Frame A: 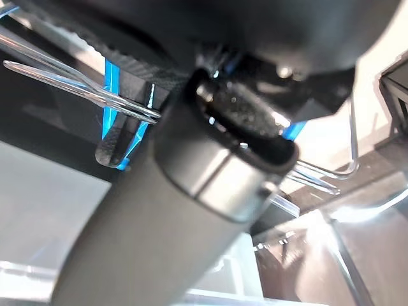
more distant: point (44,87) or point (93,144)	point (93,144)
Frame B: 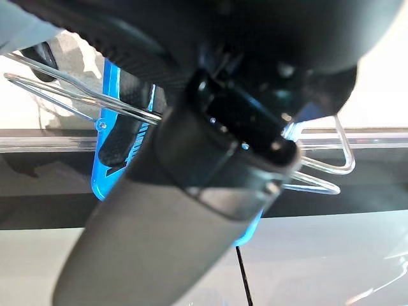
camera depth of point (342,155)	58.3 centimeters
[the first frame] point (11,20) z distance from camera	41.8 centimeters
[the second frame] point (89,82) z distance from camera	50.1 centimeters
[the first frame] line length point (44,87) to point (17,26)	14.7 centimeters
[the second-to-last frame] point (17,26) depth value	42.2 centimeters
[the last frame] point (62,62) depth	47.5 centimeters
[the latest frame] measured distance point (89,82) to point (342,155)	74.5 centimeters
